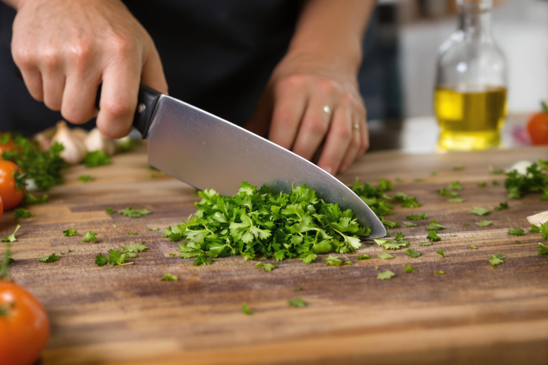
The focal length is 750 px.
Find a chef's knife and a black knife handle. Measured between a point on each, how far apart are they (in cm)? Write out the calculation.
Chef's knife: pixel (229, 154), depth ≈ 56.0 cm
Black knife handle: pixel (142, 104), depth ≈ 57.3 cm
Gap in the image plane ≈ 7.8 cm
Depth gap = 57.3 - 56.0 = 1.3 cm
Distance = √(gap in the image plane² + depth gap²) = √(7.8² + 1.3²) = 7.9 cm
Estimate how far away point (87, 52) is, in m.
0.557
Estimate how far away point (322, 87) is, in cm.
64.4
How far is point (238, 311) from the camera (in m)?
0.439
